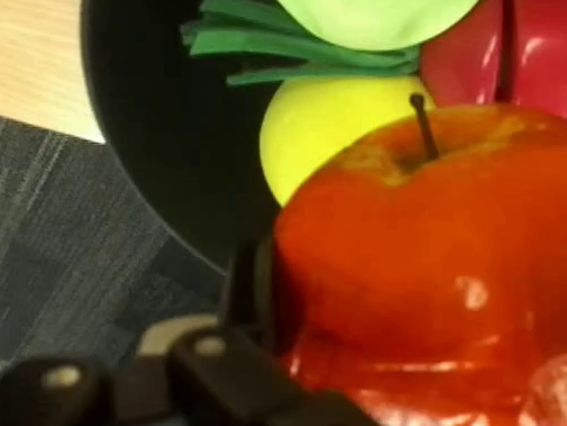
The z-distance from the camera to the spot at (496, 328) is 125 mm.
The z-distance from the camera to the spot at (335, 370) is 135 mm.
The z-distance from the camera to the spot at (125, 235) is 1343 mm.
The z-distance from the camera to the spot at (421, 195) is 135 mm.
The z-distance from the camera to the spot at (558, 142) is 142 mm.
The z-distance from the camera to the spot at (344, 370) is 134 mm.
